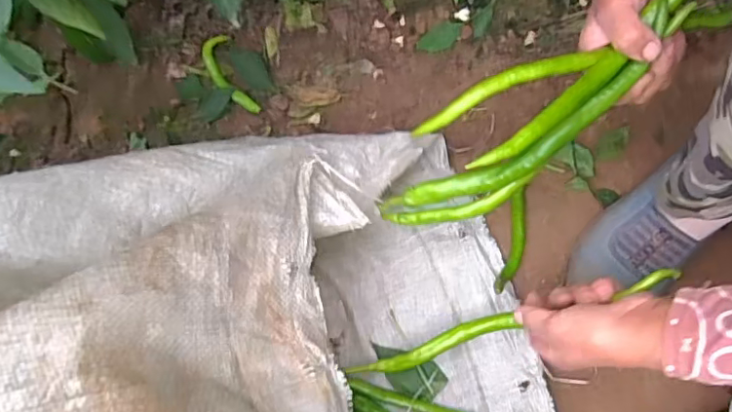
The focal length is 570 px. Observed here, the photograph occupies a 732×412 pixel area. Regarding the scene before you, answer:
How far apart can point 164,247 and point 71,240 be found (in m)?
0.10

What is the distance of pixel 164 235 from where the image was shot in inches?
14.67

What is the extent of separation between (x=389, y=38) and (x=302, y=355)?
1.359 ft

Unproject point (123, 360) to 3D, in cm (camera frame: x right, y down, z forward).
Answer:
(-12.8, 8.4, 32.4)

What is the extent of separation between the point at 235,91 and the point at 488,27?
30.3 cm

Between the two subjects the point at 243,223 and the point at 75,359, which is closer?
the point at 75,359

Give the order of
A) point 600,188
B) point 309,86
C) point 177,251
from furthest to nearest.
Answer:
point 309,86, point 600,188, point 177,251

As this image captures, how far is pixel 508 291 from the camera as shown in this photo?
52.0cm

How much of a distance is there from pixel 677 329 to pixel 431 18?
47.8 centimetres

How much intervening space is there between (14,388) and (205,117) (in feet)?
1.45

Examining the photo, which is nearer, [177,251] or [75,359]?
[75,359]

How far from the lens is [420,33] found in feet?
2.22

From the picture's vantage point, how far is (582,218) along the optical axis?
534mm

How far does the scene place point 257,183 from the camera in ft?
1.61

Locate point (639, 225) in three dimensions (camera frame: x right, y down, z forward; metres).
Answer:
(0.245, 0.017, 0.475)

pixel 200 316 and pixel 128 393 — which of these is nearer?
pixel 128 393

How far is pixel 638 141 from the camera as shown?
571 mm

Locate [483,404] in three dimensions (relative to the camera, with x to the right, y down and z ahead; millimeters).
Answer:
(108, 180, 495)

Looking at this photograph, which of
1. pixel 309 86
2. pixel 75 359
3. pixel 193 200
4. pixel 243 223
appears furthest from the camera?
pixel 309 86

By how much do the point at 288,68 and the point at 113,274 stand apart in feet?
1.33

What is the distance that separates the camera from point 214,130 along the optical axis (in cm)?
67.9

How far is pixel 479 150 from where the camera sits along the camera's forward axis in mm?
597

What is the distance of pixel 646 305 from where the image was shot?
14.09 inches
